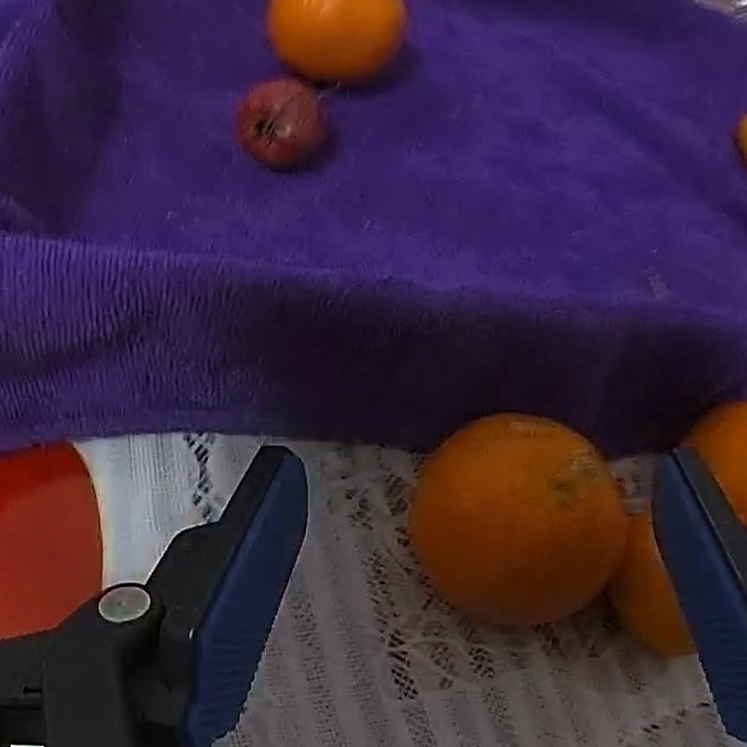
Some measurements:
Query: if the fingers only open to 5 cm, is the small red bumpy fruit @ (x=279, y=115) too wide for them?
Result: No
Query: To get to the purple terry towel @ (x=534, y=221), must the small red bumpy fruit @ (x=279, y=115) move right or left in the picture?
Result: right
